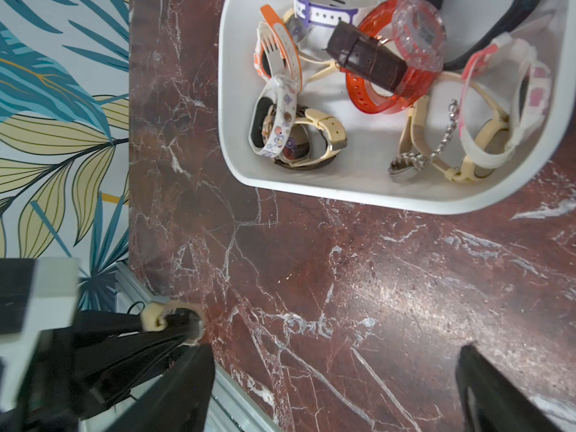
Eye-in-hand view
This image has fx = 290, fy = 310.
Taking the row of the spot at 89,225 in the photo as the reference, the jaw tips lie below it.
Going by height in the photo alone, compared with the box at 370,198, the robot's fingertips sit lower.
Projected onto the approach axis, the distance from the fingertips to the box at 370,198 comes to 8 centimetres.
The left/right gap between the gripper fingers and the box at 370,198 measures 2 centimetres to the right.
